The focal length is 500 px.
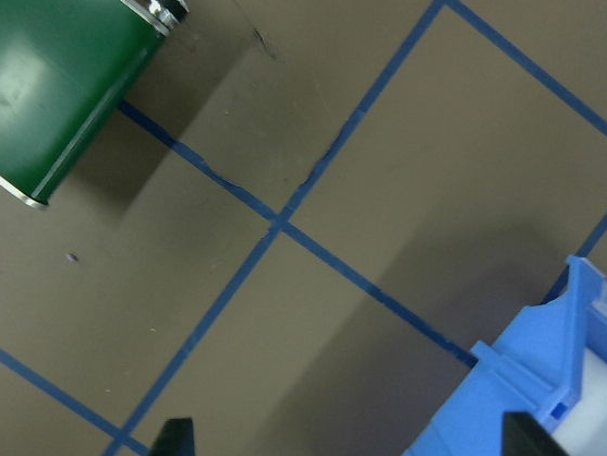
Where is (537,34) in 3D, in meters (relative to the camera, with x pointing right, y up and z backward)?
(0.205, 0.169, -0.441)

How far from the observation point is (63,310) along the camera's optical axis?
44.0 centimetres

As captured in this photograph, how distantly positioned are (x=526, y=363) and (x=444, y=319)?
0.09 meters

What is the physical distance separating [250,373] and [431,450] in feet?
0.55

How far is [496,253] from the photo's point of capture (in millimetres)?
452

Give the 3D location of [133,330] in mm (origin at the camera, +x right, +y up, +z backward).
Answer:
(-150, -90, -443)

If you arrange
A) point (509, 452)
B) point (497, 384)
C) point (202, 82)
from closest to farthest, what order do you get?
point (509, 452) → point (497, 384) → point (202, 82)

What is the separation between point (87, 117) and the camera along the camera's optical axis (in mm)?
362

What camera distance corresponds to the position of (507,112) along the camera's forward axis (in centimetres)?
44.5

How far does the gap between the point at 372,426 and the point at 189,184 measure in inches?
10.73

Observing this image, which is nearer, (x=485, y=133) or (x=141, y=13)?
(x=141, y=13)

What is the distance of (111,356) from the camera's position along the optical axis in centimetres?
44.4

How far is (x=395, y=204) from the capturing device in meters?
0.45

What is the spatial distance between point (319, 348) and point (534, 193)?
23.7 cm

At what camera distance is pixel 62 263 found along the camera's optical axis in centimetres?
43.7

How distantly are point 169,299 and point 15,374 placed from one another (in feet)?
0.49

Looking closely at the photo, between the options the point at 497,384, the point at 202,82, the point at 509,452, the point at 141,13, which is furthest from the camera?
the point at 202,82

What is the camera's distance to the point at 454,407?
434 millimetres

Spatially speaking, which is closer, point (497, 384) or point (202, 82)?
point (497, 384)

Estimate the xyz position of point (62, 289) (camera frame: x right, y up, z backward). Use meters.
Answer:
(-0.209, -0.054, -0.439)

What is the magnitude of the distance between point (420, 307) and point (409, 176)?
0.12 metres

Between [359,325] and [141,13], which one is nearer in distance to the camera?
[141,13]

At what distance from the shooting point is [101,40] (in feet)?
1.18
